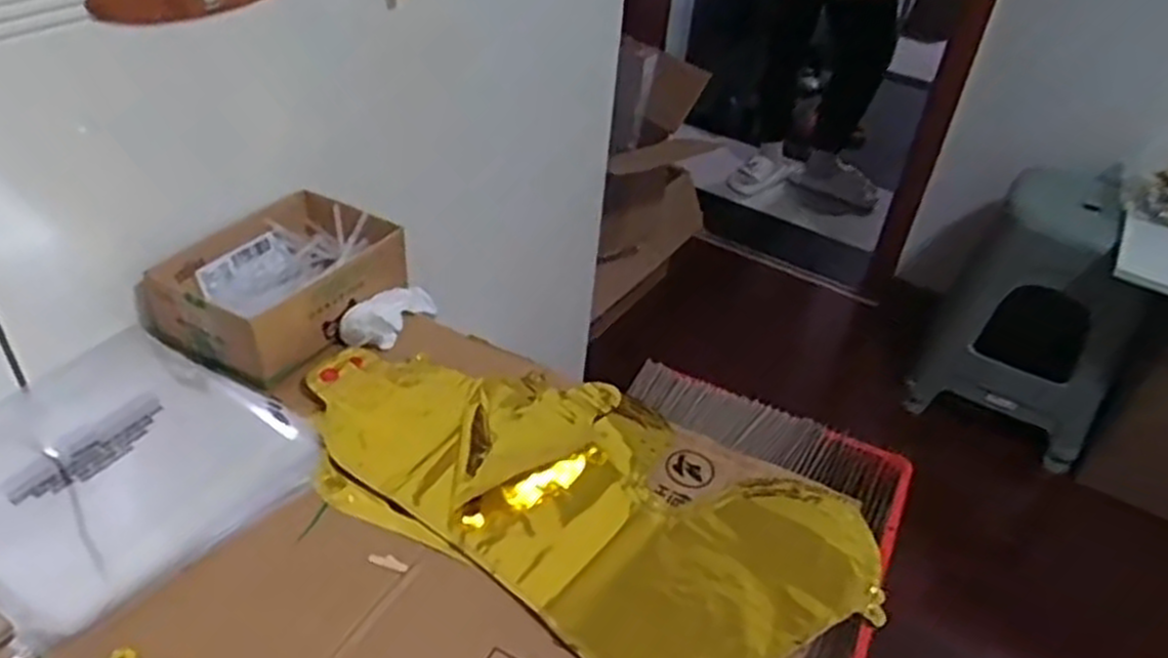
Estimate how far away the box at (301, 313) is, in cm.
73.8
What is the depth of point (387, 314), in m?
0.726
